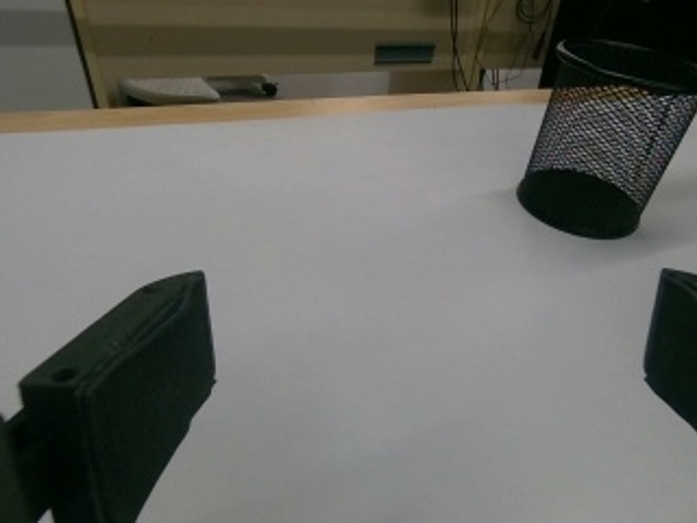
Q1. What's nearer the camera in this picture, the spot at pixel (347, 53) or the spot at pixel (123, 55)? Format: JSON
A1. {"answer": "spot at pixel (123, 55)"}

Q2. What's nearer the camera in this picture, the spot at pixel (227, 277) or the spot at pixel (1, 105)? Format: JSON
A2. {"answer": "spot at pixel (227, 277)"}

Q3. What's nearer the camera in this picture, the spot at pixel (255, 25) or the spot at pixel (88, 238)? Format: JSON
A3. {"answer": "spot at pixel (88, 238)"}

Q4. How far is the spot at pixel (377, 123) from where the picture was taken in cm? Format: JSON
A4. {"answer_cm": 41.1}

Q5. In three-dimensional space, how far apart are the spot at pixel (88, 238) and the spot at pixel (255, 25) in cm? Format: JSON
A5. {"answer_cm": 124.2}

